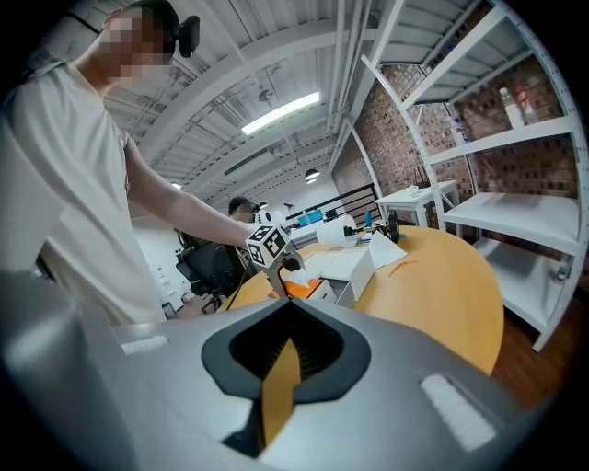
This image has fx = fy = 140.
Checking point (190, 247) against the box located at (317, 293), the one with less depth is the box located at (317, 293).
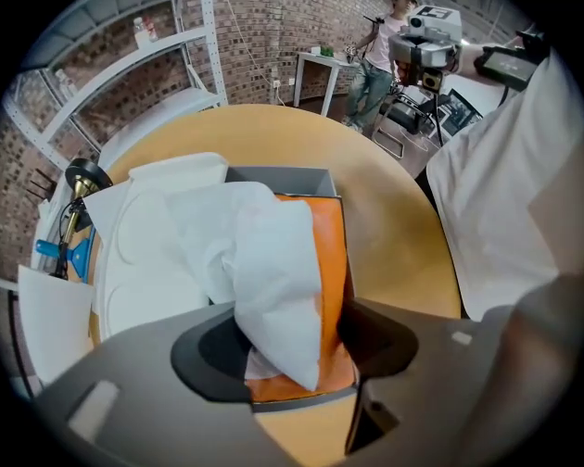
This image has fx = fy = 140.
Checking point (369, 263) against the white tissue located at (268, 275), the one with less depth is the white tissue located at (268, 275).
